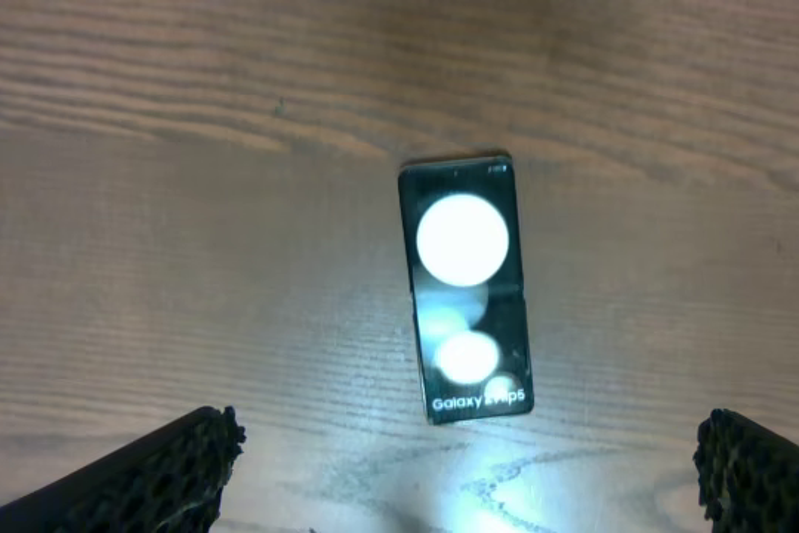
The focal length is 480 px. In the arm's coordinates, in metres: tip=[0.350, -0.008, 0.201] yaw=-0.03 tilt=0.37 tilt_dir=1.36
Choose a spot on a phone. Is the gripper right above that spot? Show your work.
Phone: pixel (456, 193)
Spot straight below the gripper: (443, 291)
Gap right in the picture: about 0.007 m
Gap up in the picture: about 0.059 m
Picture right, in the arm's axes = (cos(yaw), sin(yaw)) = (cos(-0.03), sin(-0.03)) = (1.000, -0.030)
Picture up, in the arm's axes = (-sin(yaw), cos(yaw)) = (0.030, 1.000)
Move = gap right * picture right + gap up * picture up = 0.007 * (1.000, -0.030) + 0.059 * (0.030, 1.000) = (0.009, 0.059) m
Target = tip + move = (0.350, -0.008) + (0.009, 0.059) = (0.359, 0.051) m
Distance to move = sqrt(0.009^2 + 0.059^2) = 0.060 m
Lined up (within 0.02 m)? 0.060 >= 0.02, so no
